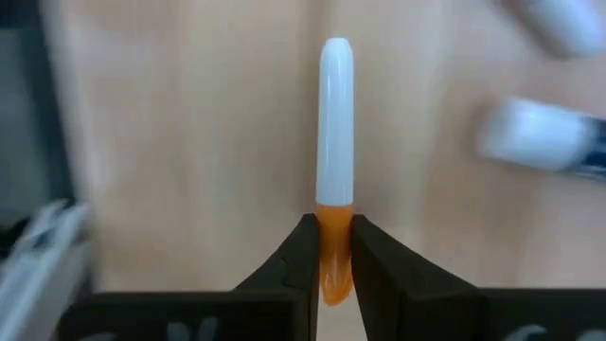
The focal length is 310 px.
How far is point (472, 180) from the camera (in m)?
0.104
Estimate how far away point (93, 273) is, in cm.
14.3
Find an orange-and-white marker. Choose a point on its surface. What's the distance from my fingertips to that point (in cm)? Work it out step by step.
Where the fingertips would meet: pixel (333, 224), depth ≈ 10.9 cm
Orange-and-white marker: pixel (335, 122), depth ≈ 9.4 cm
Ahead = object depth - fingertip depth = 9.4 - 10.9 = -1.5 cm
Right of the fingertips ≈ -0.1 cm
Down from the fingertips ≈ -3.4 cm
Straight-line distance = sqrt(ahead^2 + right^2 + down^2) = sqrt((-1.5)^2 + (-0.1)^2 + (-3.4)^2) = 3.7 cm
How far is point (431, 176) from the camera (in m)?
0.106
